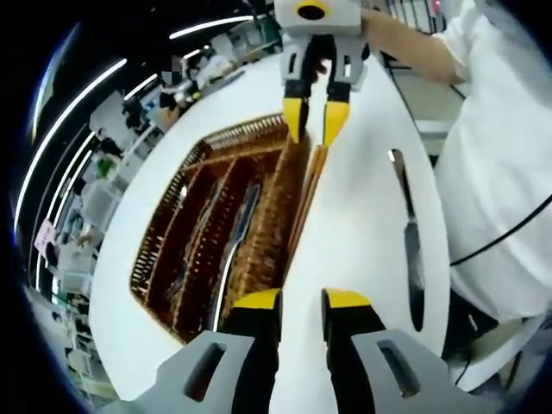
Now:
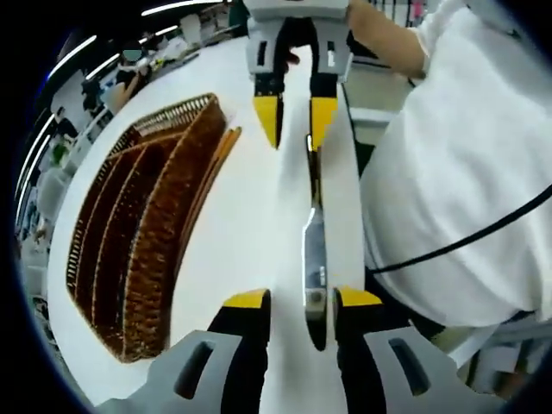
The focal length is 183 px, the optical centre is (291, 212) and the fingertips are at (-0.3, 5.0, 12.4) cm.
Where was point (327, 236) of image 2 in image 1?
[420, 237]
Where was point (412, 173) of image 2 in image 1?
[469, 178]
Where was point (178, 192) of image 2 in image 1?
[283, 202]
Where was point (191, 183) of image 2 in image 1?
[292, 194]
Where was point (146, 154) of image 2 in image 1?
[235, 166]
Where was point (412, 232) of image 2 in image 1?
[472, 229]
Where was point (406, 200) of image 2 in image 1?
[467, 202]
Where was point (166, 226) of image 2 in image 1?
[275, 233]
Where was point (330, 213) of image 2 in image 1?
[419, 217]
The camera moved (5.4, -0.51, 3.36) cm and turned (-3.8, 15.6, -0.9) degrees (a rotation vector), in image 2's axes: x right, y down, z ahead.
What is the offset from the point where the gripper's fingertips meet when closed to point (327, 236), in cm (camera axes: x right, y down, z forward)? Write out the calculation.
Match in image 1: (420, 237)
Lens distortion: too large to triangulate
Depth by eye ~ 15.3 cm
Right of the camera = (x - centre x) * depth / focal length = (327 - 291) * 15.3 / 183 = 3.0 cm
Down from the camera = (y - centre y) * depth / focal length = (236 - 212) * 15.3 / 183 = 2.0 cm
From the fingertips = (right, down, depth) - fingertips = (3.0, 2.0, 15.3) - (-0.3, 5.0, 12.4) = (3.3, -3.0, 2.9) cm
Between the fingers? no
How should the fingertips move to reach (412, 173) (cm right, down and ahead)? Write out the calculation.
Match in image 1: (469, 178)
Lens distortion: too large to triangulate
Depth by eye ~ 14.1 cm
Right of the camera ~ 11.4 cm
Down from the camera ~ -3.6 cm
From the fingertips = (right, down, depth) - fingertips = (11.4, -3.6, 14.1) - (-0.3, 5.0, 12.4) = (11.7, -8.6, 1.7) cm
Between the fingers? no
